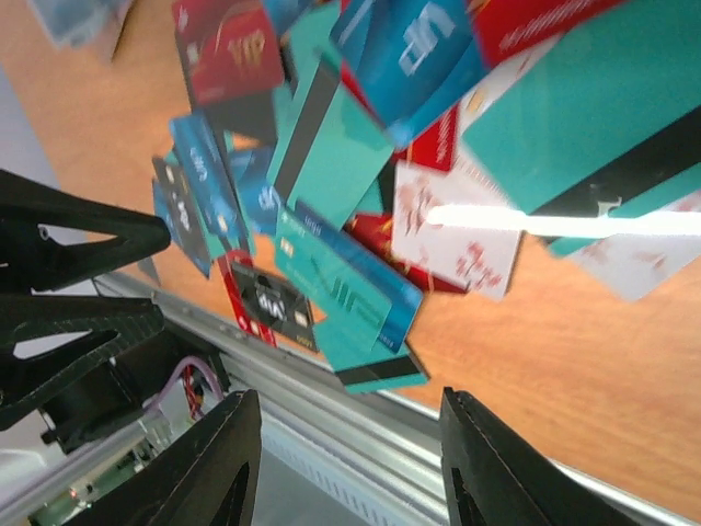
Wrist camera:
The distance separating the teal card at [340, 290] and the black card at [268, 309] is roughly 9.6 centimeters.
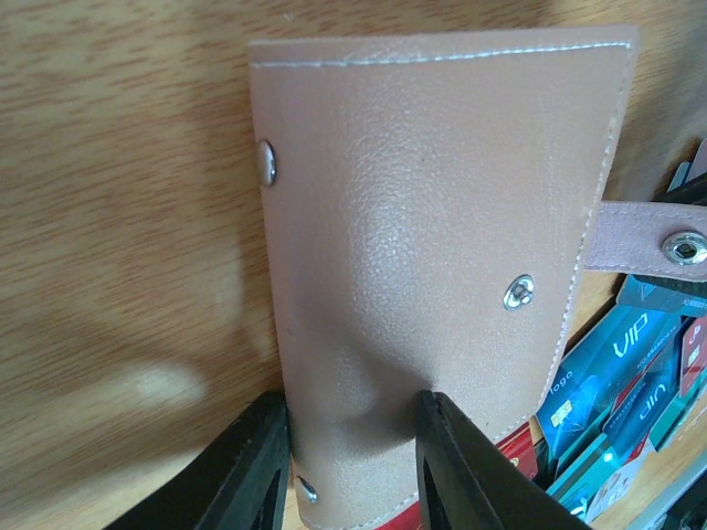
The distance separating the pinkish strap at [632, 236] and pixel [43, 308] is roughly 13.4 centimeters.
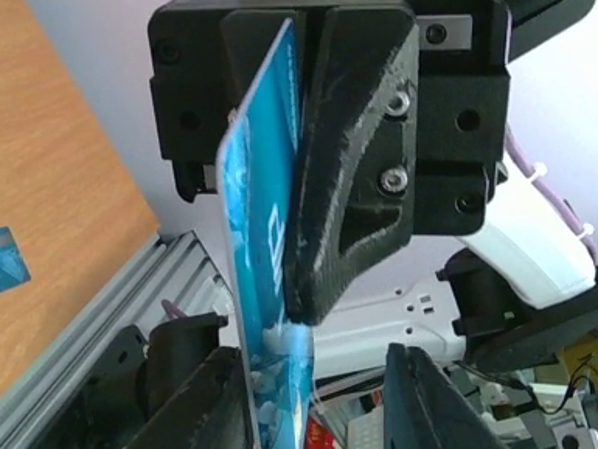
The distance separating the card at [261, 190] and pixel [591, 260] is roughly 40.3 centimeters.
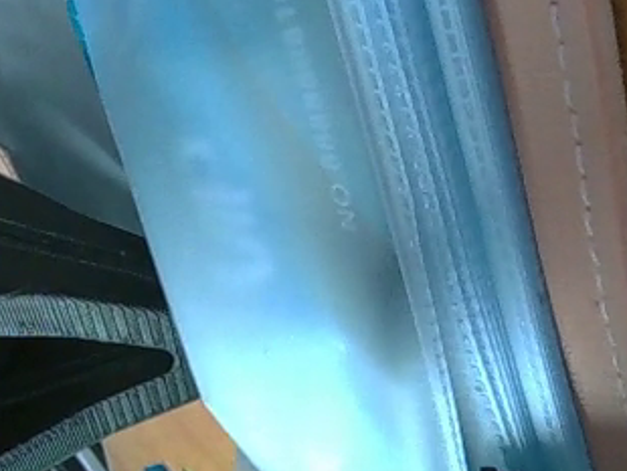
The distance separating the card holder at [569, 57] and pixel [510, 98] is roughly 0.7 centimeters.
